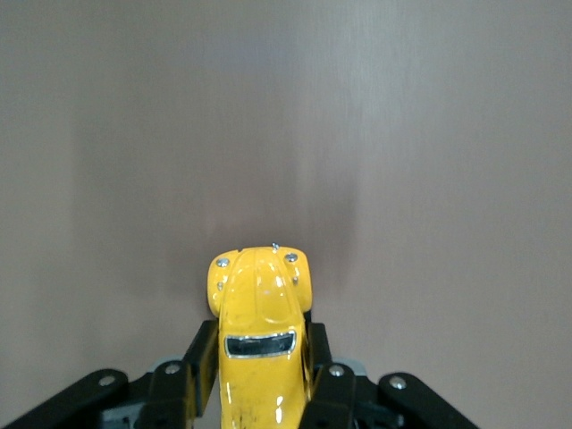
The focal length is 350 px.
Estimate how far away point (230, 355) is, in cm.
13.7
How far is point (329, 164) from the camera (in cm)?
17.1
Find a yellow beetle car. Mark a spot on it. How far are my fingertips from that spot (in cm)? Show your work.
Where the fingertips would meet: at (265, 341), depth ≈ 16.4 cm
Yellow beetle car: at (259, 288), depth ≈ 14.7 cm
Ahead = object depth - fingertip depth = 14.7 - 16.4 = -1.7 cm
Right of the fingertips ≈ -0.1 cm
Down from the fingertips ≈ -2.9 cm
Total distance = √(ahead² + right² + down²) = √((-1.7)² + (-0.1)² + (-2.9)²) = 3.4 cm
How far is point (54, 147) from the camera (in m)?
0.168
